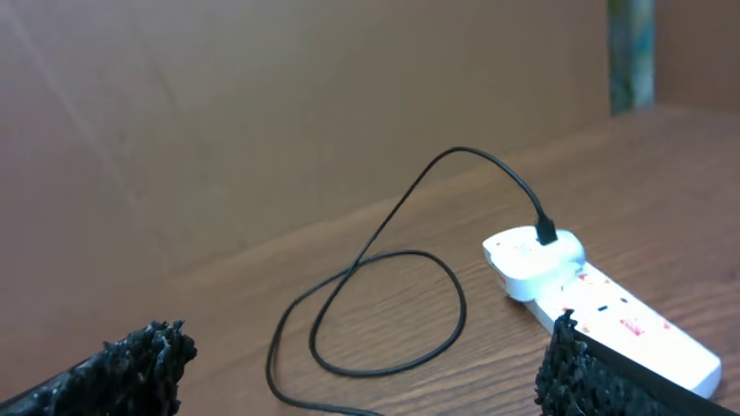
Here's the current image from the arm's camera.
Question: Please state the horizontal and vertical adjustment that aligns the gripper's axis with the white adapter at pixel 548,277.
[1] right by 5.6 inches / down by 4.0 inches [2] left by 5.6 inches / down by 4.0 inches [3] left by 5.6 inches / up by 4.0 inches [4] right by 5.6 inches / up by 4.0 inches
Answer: [1]

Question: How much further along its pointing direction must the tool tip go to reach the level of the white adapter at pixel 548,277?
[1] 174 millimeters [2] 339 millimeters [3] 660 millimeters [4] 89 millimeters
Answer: [1]

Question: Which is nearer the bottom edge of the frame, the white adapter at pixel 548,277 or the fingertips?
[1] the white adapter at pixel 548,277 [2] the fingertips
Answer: [2]

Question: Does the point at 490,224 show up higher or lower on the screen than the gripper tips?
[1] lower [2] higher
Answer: [2]

